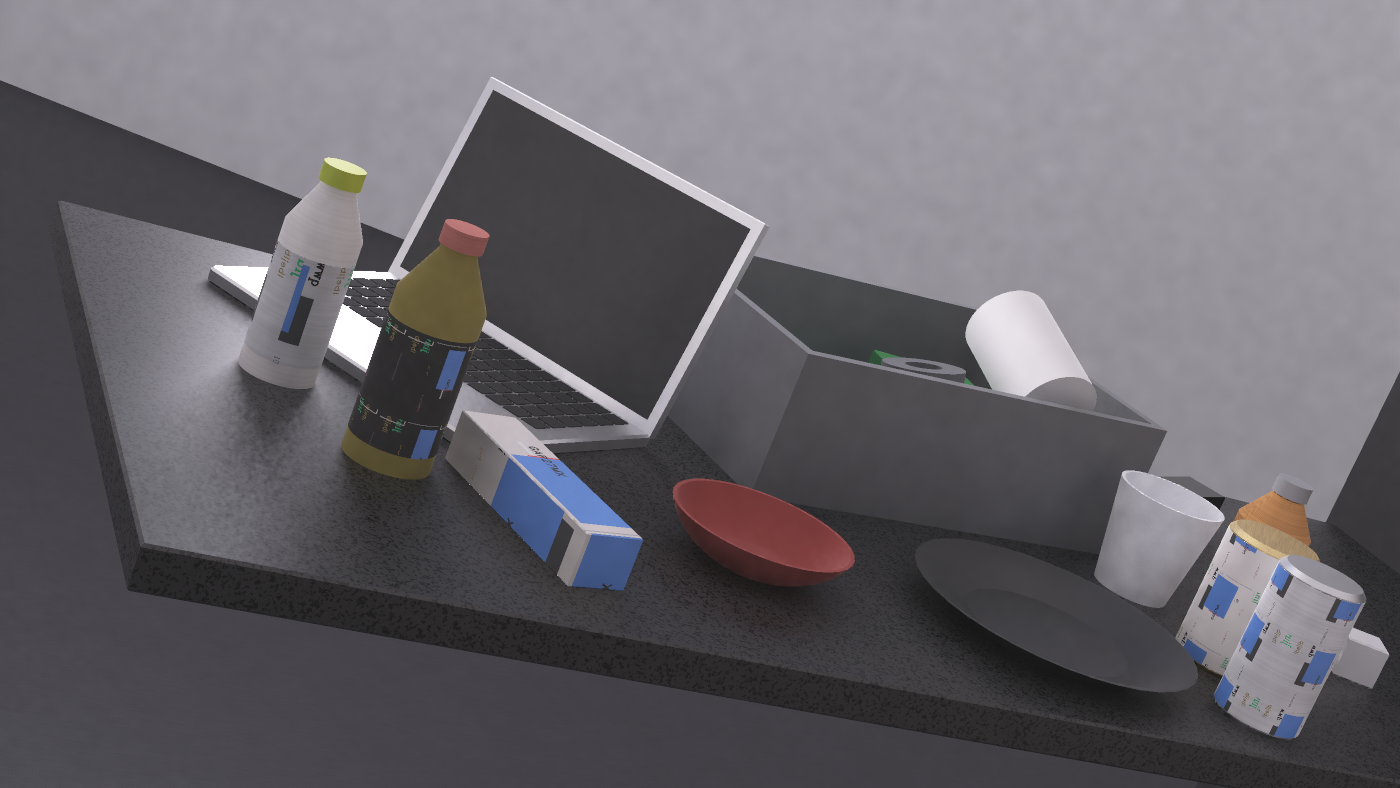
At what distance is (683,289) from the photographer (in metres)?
1.66

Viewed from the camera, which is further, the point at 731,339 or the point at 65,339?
the point at 65,339

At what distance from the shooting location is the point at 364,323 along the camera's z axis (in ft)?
5.39

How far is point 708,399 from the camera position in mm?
1706

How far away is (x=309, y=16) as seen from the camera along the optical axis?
4619mm

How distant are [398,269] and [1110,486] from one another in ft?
2.04

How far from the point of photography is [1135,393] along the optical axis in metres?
4.66

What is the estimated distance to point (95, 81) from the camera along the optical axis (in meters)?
4.70

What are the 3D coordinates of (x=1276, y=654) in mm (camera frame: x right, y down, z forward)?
(411, 186, 1541)

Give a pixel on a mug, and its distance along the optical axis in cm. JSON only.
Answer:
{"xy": [1027, 351], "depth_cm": 179.0}

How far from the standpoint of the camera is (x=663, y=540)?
58.21 inches

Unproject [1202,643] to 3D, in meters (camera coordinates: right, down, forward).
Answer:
(0.383, 0.190, 1.645)

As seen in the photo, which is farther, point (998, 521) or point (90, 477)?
point (90, 477)

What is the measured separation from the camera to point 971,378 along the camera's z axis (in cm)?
201.7

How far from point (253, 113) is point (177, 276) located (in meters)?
3.16

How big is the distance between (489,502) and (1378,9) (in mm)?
3466

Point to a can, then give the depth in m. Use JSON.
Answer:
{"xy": [1289, 647], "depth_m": 1.536}

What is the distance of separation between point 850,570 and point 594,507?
264 mm

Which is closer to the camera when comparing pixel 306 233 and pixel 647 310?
pixel 306 233
